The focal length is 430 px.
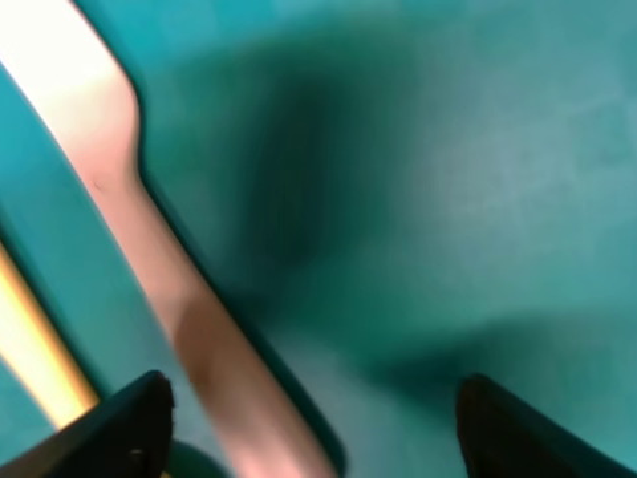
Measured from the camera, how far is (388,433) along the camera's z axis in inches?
4.21

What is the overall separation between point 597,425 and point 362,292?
0.064 meters

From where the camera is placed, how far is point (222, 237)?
4.03 inches

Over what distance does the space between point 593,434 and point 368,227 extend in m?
0.073

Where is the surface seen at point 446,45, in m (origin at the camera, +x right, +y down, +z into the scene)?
(0.027, -0.041, 0.091)

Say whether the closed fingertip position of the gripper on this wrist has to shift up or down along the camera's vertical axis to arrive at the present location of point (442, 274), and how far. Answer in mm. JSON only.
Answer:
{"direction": "up", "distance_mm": 26}

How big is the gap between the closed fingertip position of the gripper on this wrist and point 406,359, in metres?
0.025

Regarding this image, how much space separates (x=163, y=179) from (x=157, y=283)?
0.025 metres

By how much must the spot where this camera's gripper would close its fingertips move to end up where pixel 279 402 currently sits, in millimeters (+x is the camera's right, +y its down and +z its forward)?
(-8, 6, 11)

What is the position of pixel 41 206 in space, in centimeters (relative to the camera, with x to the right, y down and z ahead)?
(-6.9, -0.8, 10.5)

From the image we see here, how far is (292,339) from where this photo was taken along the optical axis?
4.14 inches

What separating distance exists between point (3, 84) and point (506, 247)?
0.404 feet

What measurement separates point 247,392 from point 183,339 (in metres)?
0.020

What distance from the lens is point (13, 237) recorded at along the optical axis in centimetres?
10.7

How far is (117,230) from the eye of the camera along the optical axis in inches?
3.95

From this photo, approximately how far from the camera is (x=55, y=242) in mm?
107

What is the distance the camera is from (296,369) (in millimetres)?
106

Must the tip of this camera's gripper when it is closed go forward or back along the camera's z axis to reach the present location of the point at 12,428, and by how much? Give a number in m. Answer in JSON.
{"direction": "forward", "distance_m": 0.022}

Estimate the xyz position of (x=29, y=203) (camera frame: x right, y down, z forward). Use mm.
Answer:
(-72, -9, 105)

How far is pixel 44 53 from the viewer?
96 mm

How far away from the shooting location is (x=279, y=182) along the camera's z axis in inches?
3.91

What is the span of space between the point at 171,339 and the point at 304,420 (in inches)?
1.52
